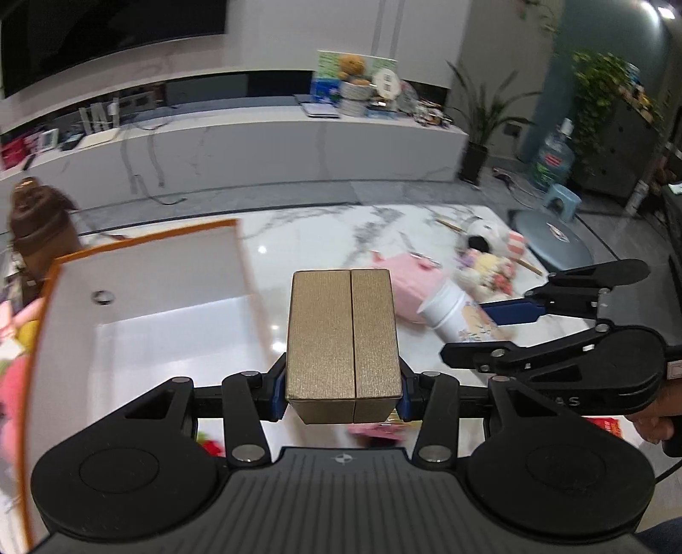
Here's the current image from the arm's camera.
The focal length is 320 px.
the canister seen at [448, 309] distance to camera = 200mm
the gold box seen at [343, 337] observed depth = 119mm
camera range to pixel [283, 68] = 1206mm
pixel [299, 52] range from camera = 1168mm
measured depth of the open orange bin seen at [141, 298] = 315mm
